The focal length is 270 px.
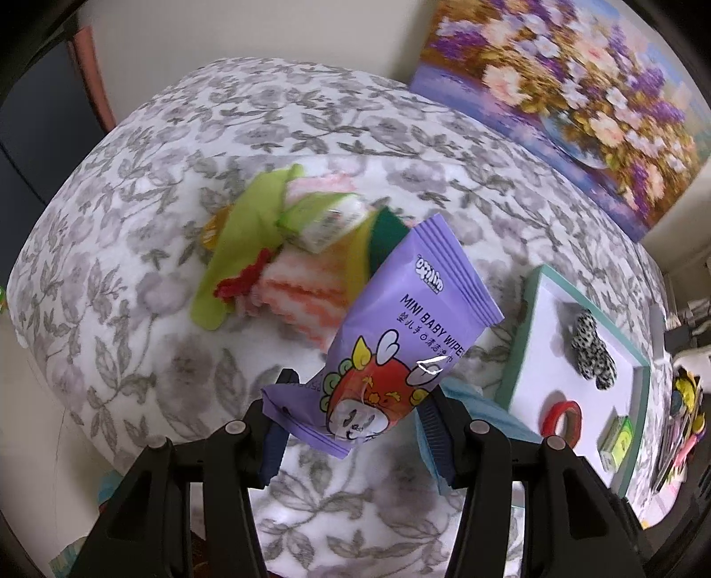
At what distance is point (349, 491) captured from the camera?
0.566 feet

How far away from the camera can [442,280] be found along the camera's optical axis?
0.085m

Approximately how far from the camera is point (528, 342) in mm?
199

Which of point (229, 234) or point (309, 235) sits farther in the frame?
point (229, 234)

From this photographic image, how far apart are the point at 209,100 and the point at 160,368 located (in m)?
0.434

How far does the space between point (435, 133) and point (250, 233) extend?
0.999ft

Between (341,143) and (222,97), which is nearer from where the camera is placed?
(341,143)

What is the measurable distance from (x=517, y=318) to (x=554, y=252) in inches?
5.18

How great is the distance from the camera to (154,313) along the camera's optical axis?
198 millimetres

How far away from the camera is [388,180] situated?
0.914 feet

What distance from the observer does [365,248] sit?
0.162m

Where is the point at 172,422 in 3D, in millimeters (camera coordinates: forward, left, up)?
(172, 149, -95)

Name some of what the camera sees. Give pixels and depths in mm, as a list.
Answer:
- tray (528,323): 211 mm
- floral bed (133,311): 195 mm
- baby wipes pack (400,338): 89 mm

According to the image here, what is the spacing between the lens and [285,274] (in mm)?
163

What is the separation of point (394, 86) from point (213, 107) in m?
0.318

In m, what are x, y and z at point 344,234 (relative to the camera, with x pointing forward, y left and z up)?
(0.175, 0.006, 0.046)

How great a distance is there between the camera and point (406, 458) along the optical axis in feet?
0.612

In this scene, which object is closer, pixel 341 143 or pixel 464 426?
pixel 464 426
